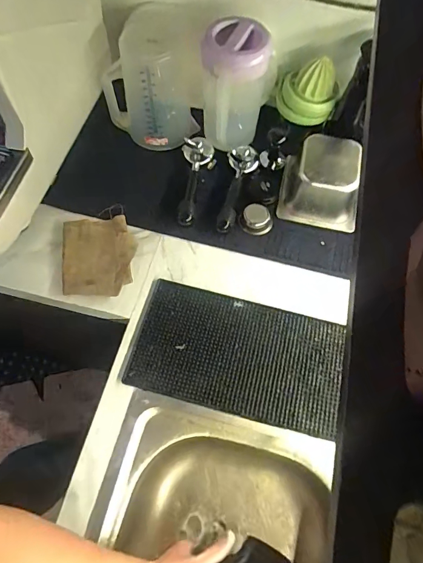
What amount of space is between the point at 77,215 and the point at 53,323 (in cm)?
79.1

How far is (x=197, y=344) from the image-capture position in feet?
2.16

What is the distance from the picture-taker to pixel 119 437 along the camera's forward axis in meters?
0.60

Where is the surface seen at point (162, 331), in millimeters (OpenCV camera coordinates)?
(-86, 88, 667)

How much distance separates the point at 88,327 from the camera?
4.641 feet

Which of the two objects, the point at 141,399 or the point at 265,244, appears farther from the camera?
the point at 265,244

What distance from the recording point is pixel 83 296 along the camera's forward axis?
0.67 metres

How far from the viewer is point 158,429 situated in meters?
0.60

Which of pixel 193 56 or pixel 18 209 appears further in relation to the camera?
pixel 193 56

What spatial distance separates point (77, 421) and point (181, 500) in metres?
0.75

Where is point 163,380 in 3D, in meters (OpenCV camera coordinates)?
(-0.079, 0.165, 0.632)

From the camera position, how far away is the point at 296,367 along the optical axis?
65.0cm

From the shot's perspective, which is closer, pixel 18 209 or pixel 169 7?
pixel 18 209

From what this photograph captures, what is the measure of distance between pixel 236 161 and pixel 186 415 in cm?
49.3

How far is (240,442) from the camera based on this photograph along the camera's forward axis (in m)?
0.60

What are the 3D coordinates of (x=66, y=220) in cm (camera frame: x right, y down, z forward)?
(-28.8, -12.1, 75.0)

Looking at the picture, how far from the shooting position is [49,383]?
1319mm

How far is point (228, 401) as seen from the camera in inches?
24.40

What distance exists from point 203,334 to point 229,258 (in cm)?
16.1

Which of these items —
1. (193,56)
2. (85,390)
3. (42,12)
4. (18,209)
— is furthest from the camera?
(85,390)

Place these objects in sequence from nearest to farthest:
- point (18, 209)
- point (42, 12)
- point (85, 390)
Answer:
point (42, 12)
point (18, 209)
point (85, 390)

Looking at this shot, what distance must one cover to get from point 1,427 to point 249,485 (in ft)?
3.25

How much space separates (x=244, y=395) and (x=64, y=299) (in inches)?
14.15
